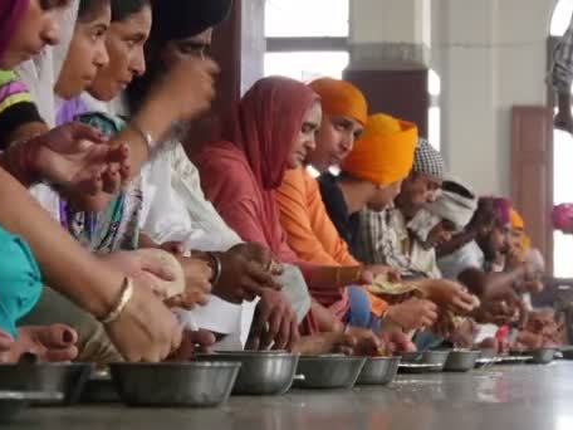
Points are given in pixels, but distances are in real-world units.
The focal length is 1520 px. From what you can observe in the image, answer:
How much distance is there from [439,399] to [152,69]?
39.7 inches

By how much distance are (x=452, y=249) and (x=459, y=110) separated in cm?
520

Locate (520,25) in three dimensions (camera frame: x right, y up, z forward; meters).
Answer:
(1.86, 1.50, 12.09)

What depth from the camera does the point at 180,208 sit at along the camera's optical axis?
3.38 m

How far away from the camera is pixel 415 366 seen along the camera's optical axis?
12.0 feet

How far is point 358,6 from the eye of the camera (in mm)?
9002

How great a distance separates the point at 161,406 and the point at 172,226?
131 centimetres

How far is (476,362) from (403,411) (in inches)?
98.6

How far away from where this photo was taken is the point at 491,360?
5.02 metres

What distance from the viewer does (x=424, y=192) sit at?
609 centimetres

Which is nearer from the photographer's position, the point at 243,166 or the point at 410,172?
the point at 243,166

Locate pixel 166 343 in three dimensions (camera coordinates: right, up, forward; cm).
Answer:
(-16, -17, 202)

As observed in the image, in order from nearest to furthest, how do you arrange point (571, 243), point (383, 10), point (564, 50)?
point (564, 50) < point (383, 10) < point (571, 243)

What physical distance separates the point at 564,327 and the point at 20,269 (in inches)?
299

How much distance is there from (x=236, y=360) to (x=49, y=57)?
0.67 meters

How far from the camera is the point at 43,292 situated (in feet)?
7.24

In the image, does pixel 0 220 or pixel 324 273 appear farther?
pixel 324 273

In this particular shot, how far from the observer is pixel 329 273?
4030 millimetres

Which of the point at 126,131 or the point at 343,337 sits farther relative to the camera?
the point at 343,337

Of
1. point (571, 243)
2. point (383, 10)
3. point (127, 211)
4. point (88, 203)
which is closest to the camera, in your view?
point (88, 203)

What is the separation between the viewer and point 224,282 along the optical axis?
9.44 ft

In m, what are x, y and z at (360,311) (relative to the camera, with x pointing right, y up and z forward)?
(0.21, -0.28, 4.36)

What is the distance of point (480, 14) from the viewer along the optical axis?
12.2 meters
